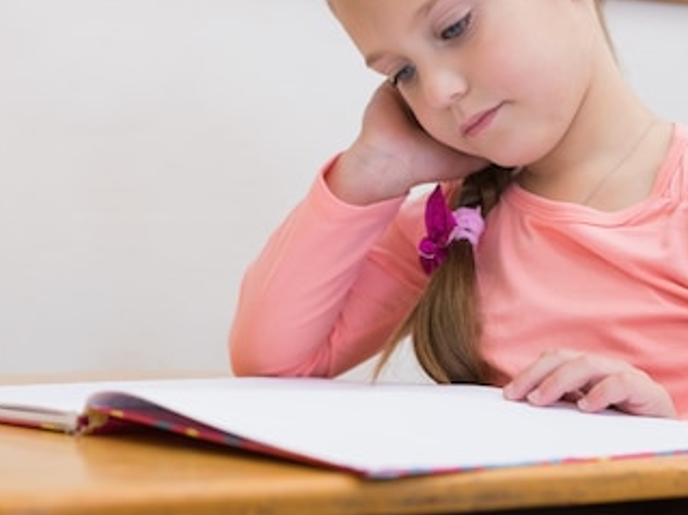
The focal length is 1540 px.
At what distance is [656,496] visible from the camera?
2.20 ft

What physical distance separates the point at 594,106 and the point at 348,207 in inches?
8.0

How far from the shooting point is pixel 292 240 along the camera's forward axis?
47.2 inches

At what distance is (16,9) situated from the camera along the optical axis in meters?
1.44

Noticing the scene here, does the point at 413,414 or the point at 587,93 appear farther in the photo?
the point at 587,93

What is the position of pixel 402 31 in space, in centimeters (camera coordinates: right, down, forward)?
(4, -16, 107)

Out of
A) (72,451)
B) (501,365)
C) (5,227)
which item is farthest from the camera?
(5,227)

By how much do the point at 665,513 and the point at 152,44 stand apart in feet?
2.95

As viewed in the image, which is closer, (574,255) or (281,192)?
(574,255)

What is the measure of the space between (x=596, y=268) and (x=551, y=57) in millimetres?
156

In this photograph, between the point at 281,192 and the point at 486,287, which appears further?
the point at 281,192

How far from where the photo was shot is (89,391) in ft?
3.01

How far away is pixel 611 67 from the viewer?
118cm

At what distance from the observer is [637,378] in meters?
0.87

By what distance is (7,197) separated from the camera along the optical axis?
4.76ft

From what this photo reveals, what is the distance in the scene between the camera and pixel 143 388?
0.86 meters

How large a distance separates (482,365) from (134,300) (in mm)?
485

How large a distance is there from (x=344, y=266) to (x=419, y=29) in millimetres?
221

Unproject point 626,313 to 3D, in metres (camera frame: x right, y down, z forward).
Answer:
(0.20, 0.04, 1.06)

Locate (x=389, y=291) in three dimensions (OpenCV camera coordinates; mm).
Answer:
(38, 29, 1281)

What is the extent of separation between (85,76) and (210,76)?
0.13m

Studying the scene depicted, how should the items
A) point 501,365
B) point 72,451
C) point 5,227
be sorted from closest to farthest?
point 72,451 < point 501,365 < point 5,227

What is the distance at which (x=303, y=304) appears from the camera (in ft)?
3.93
